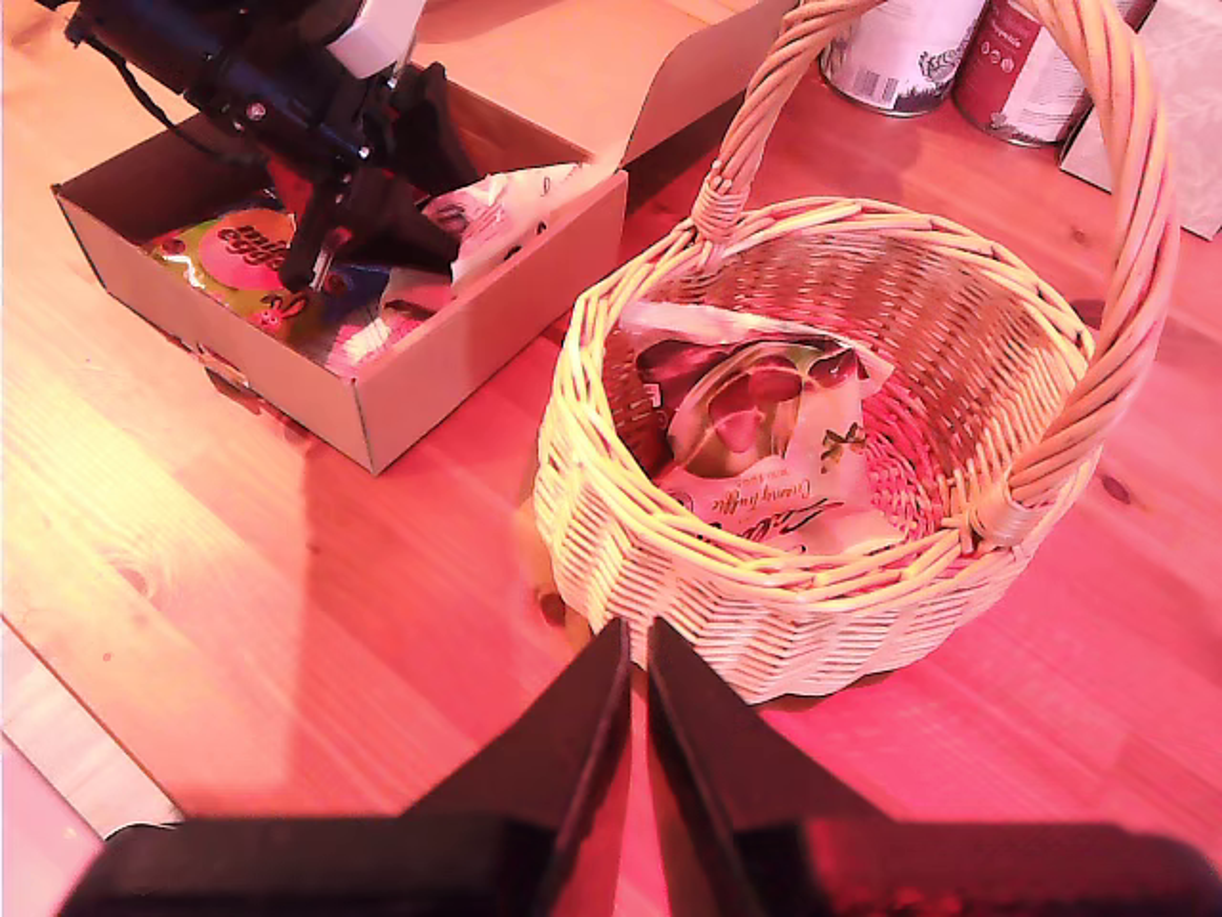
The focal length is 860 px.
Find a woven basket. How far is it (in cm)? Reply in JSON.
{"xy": [764, 612], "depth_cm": 28.2}
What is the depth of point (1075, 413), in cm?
22.9
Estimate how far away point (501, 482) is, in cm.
42.0
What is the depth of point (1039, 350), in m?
0.35
